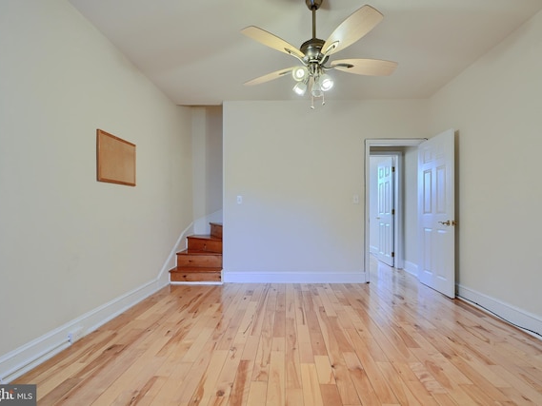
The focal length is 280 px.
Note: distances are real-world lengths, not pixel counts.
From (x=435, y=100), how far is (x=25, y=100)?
14.0 feet

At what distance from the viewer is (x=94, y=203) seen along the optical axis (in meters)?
2.40

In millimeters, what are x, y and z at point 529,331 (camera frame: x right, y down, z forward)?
(2116, 1052, 2221)

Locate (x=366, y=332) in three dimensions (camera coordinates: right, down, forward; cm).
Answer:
(79, 107, 227)

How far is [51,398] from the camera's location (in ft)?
4.86

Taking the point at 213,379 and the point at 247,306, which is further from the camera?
the point at 247,306

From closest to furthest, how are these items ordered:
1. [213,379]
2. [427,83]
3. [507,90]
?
[213,379] < [507,90] < [427,83]

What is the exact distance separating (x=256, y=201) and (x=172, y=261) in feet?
4.88

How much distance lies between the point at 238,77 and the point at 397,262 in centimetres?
395

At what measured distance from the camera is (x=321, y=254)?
3.89 meters

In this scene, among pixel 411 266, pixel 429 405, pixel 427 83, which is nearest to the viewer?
pixel 429 405

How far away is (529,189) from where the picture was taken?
7.42ft

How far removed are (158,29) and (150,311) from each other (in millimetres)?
2623

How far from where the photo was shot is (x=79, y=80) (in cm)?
222

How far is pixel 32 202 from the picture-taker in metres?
1.82

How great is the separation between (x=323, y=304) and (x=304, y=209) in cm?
138

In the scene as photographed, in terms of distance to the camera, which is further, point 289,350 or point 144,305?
point 144,305

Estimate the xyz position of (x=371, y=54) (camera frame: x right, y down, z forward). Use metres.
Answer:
(1.00, -1.47, 2.70)

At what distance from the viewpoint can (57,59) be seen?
79.3 inches

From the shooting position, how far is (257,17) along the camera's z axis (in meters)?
2.20

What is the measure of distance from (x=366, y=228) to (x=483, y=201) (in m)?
1.41

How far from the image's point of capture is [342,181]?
3897 millimetres

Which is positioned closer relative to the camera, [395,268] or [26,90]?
[26,90]
